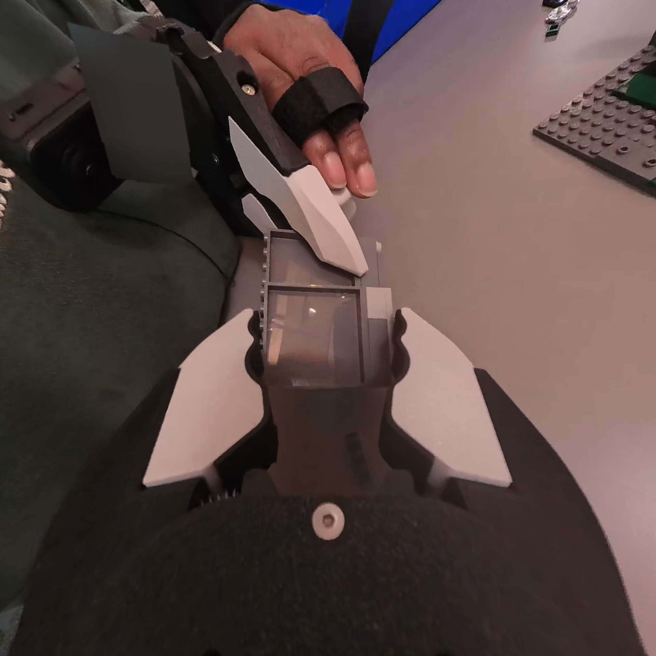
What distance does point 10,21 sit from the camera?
148 millimetres

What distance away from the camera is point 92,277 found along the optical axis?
18.1 cm

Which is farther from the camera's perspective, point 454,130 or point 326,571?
point 454,130

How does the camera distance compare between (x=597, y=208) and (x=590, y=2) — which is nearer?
(x=597, y=208)

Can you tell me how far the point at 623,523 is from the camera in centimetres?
11.9

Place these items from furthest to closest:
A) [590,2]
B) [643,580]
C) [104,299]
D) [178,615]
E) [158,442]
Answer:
[590,2], [104,299], [643,580], [158,442], [178,615]

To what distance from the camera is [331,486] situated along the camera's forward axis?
0.566 ft

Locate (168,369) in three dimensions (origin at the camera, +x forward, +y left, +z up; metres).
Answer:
(0.227, 0.132, -0.034)

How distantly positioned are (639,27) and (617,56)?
2.6 centimetres

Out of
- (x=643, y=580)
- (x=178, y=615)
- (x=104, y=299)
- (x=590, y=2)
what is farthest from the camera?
(x=590, y=2)

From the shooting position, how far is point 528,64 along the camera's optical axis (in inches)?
8.56

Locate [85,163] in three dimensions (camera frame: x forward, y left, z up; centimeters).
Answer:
(13.4, 11.8, 8.0)

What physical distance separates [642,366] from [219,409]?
0.191 meters

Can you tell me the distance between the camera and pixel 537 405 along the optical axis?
5.69 inches

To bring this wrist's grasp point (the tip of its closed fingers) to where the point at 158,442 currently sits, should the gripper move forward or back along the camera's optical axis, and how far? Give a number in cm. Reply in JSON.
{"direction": "back", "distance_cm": 7.7}

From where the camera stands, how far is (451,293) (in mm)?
183

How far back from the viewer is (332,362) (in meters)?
0.122

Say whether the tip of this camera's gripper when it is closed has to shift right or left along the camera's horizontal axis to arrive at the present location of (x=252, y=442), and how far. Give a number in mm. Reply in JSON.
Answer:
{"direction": "left", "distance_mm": 19}

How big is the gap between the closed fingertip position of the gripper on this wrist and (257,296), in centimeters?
12.9

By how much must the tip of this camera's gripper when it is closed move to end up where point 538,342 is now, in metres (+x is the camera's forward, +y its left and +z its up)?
(0.010, -0.117, -0.017)

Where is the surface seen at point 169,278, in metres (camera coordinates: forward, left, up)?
(0.224, 0.129, 0.040)

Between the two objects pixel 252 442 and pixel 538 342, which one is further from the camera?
pixel 538 342

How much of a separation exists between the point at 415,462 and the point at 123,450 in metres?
0.070

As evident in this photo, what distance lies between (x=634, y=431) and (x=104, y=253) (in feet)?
1.029

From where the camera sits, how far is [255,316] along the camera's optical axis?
0.387 ft

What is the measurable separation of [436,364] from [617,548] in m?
0.122

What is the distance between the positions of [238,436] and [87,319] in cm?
17.9
